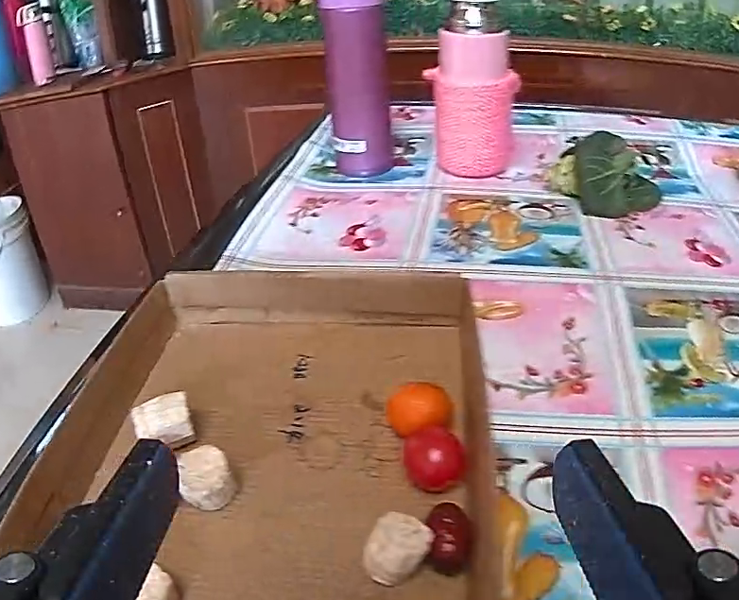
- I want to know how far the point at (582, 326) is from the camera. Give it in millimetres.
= 363
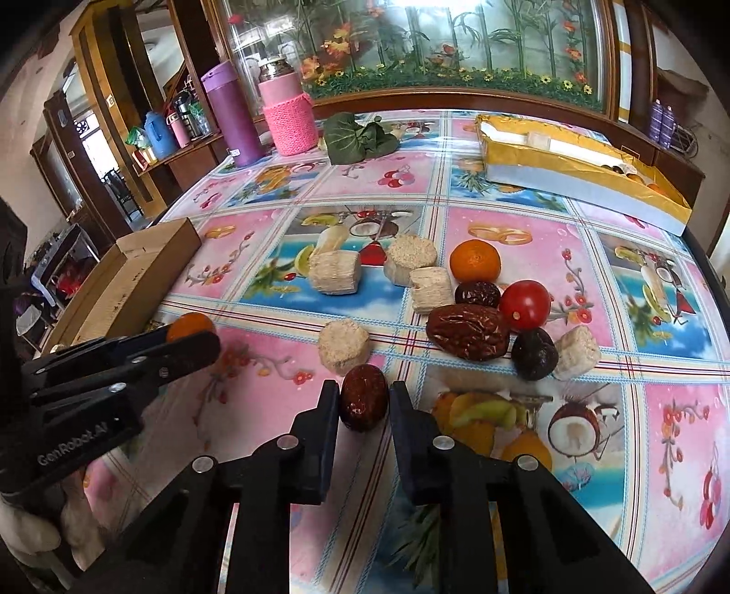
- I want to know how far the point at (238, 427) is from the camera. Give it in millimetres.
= 138
